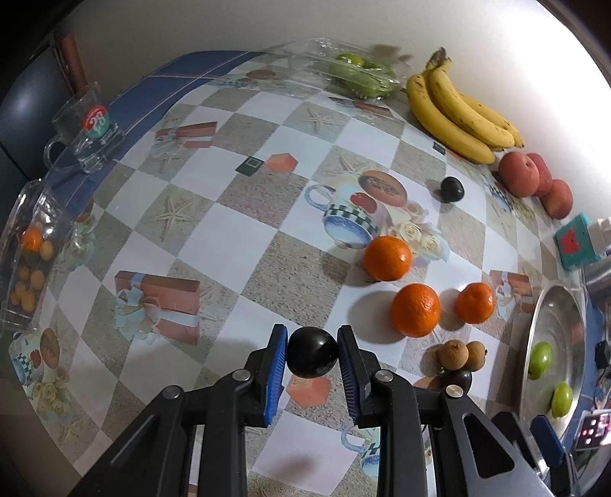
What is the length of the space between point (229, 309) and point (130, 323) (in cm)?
9.5

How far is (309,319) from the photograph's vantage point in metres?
0.17

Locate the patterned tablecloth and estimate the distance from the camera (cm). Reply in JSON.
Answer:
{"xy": [229, 214], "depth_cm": 19.5}

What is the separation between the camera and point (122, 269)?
0.17 metres

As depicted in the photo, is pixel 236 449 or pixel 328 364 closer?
pixel 236 449

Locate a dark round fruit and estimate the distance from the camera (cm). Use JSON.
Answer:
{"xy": [312, 354], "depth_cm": 10.4}

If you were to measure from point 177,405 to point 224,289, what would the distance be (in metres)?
0.12

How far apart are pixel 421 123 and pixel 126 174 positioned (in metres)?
0.40

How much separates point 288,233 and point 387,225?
0.09 metres

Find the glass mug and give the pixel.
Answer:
(86,130)

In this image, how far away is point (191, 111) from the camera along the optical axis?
23.9 cm

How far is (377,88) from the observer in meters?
0.25

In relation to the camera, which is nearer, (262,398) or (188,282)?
(262,398)

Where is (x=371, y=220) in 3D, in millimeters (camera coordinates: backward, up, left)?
(-204, 44, -56)

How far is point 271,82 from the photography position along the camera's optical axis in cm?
27.8

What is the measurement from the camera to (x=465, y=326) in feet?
0.59

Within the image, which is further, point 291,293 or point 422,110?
point 422,110

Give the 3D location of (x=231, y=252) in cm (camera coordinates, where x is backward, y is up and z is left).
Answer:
(-18.3, 1.3, 6.3)

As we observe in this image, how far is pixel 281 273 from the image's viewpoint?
0.18 metres

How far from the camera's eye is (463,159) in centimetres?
25.8
